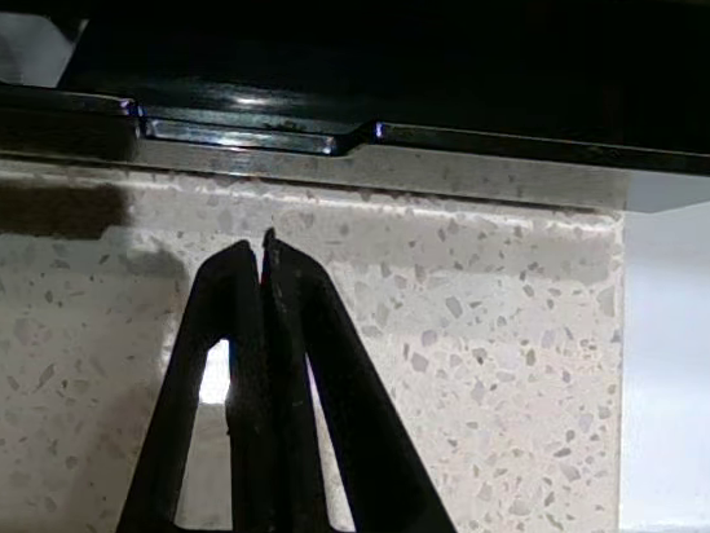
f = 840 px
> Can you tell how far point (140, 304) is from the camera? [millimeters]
201 millimeters
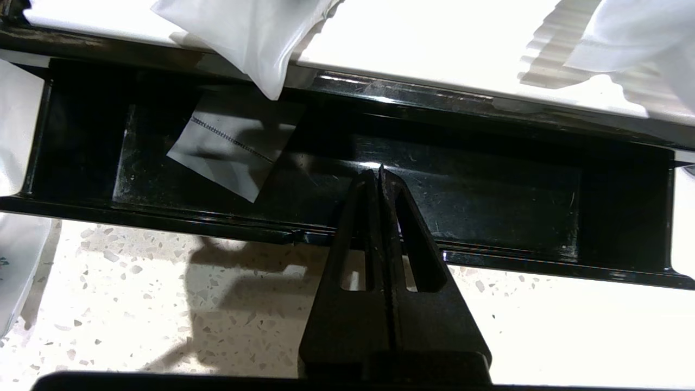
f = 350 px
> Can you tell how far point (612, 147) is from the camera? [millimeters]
112 millimeters
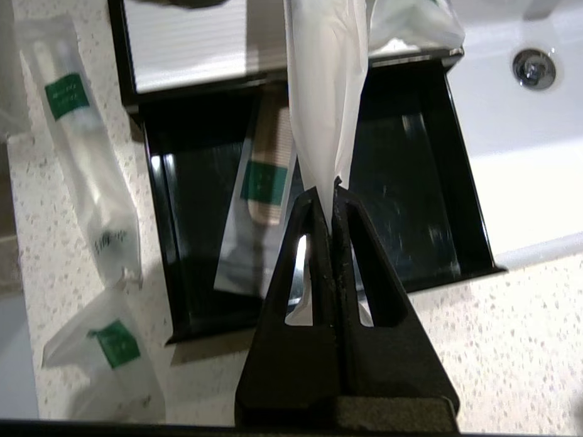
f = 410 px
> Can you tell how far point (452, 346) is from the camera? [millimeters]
289 millimeters
